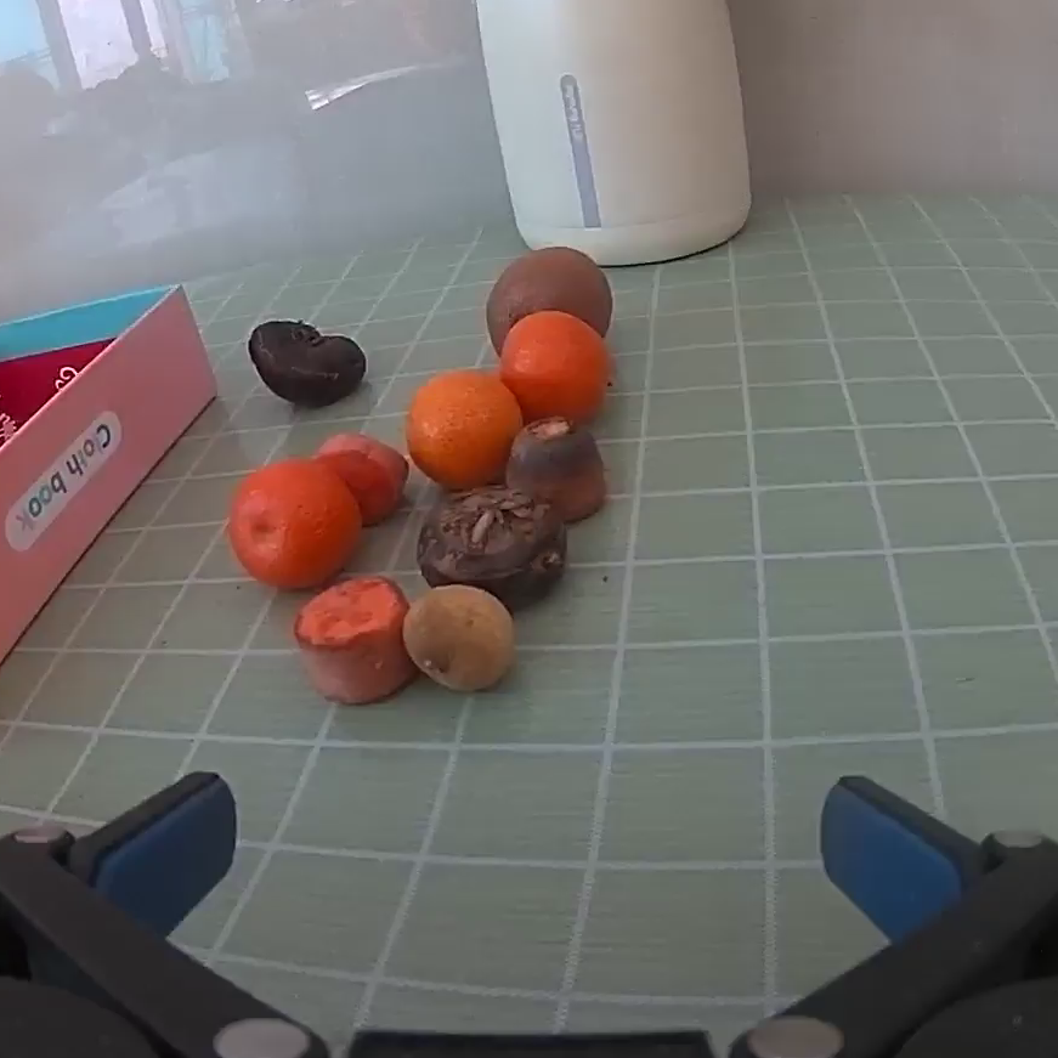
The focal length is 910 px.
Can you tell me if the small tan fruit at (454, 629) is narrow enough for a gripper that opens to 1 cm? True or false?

false

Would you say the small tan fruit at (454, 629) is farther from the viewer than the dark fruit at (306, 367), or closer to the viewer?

closer

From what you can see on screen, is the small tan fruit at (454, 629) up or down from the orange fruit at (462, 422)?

down

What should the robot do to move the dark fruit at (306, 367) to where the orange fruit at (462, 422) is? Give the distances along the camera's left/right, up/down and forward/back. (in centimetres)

right 7.0, down 3.7, back 7.8

